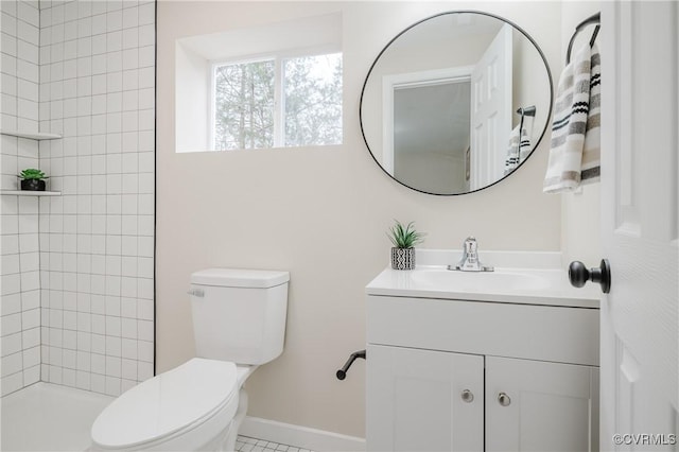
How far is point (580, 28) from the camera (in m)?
0.899
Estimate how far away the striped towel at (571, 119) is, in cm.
92.6
